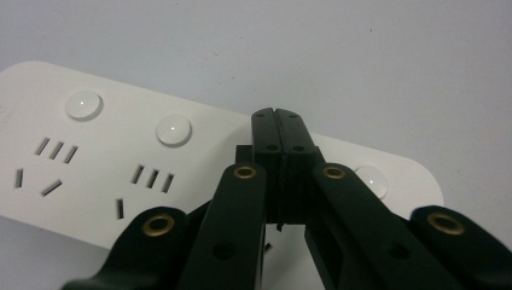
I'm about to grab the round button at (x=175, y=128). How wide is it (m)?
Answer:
around 0.015 m
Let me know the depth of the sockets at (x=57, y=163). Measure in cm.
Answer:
around 10.4 cm
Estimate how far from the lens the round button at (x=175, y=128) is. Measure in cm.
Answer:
around 11.2 cm
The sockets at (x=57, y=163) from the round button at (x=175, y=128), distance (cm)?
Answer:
around 4.8 cm
